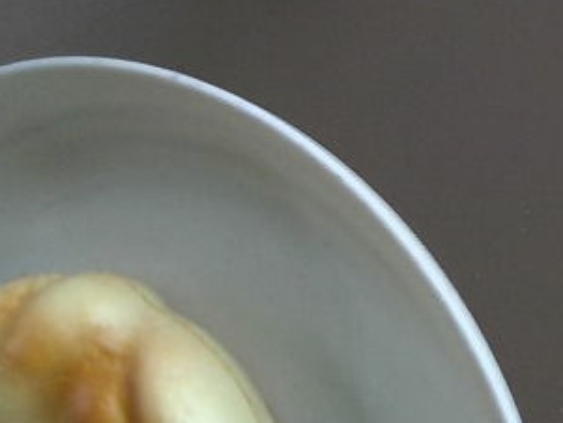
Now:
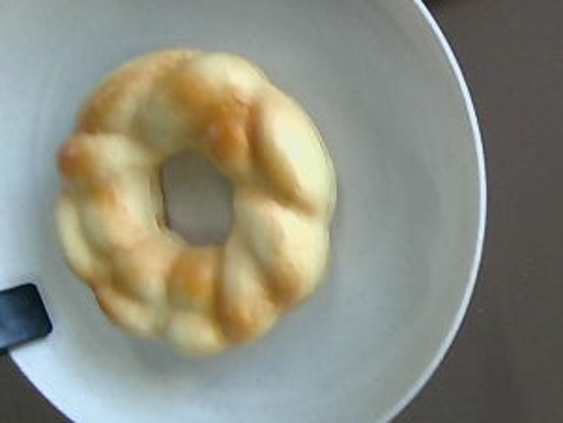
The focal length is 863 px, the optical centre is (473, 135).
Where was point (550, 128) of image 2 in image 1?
[532, 60]
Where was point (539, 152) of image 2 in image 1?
[522, 89]
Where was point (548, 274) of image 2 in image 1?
[546, 224]
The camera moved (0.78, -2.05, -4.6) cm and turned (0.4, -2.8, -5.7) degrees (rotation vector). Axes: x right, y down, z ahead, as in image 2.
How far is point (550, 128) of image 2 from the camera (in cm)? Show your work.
Same point in image 1: (532, 60)
Lens distortion: small
Without the rotation = (532, 60) rotated by (-0.4, 2.8, 5.7) degrees = (581, 74)
Disparity in y = 74 − 128 = -54 px
Pixels from centre = 74 − 135 = -61 px
Depth = (focal length × move down − pixels from centre × move ahead) ÷ disparity = (863 × (-2.05) − (-61) × (-4.6)) ÷ (-54) = (-1769.15 − 280.6) ÷ (-54) = -2049.75 ÷ (-54) = 38.0 cm
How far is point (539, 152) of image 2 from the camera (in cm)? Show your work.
Same point in image 1: (522, 89)
Lens distortion: small
Without the rotation = (522, 89) rotated by (-0.4, 2.8, 5.7) degrees = (568, 102)
Disparity in y = 102 − 152 = -50 px
Pixels from centre = 102 − 135 = -33 px
Depth = (focal length × move down − pixels from centre × move ahead) ÷ disparity = (863 × (-2.05) − (-33) × (-4.6)) ÷ (-50) = (-1769.15 − 151.8) ÷ (-50) = -1920.95 ÷ (-50) = 38.4 cm
